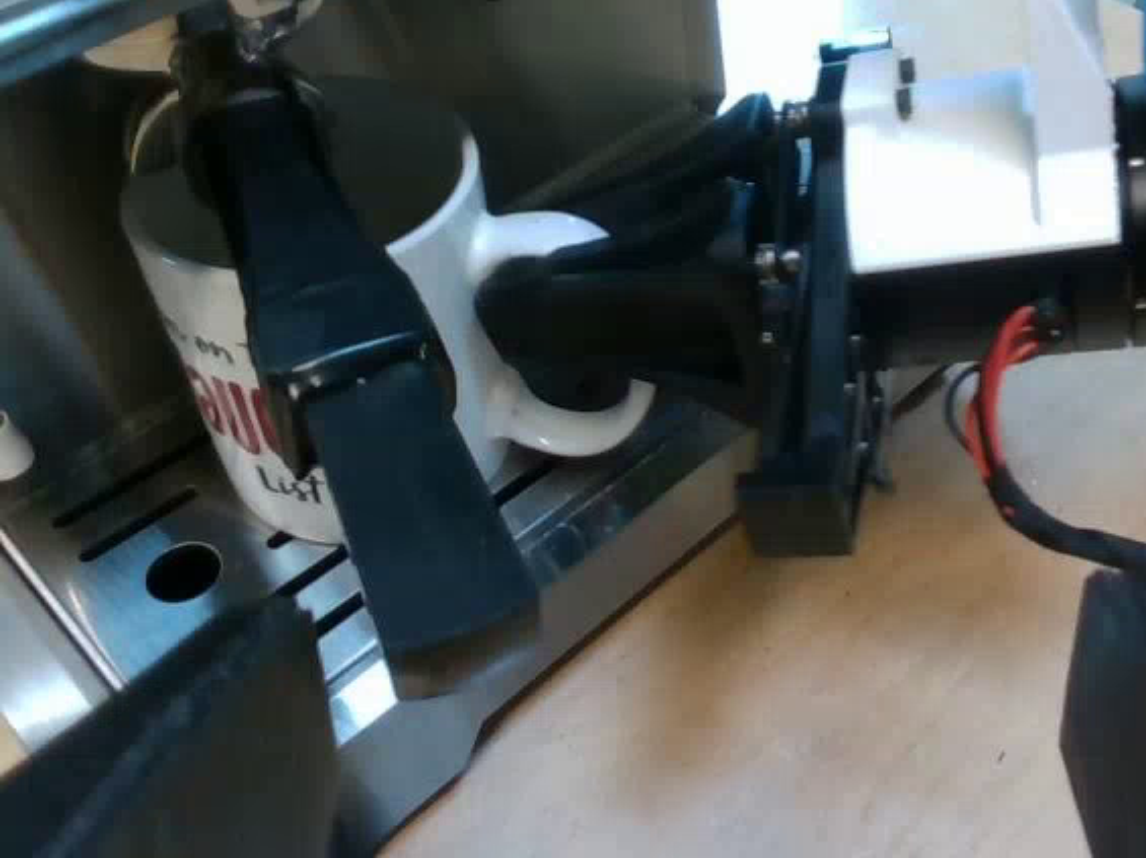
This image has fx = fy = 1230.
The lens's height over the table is 32 centimeters.
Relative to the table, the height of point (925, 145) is 18 centimeters.
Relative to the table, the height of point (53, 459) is 6 centimeters.
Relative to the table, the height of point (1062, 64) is 20 centimeters.
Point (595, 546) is 5 centimeters above the table.
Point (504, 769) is 0 centimeters above the table.
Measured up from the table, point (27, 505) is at 6 centimeters.
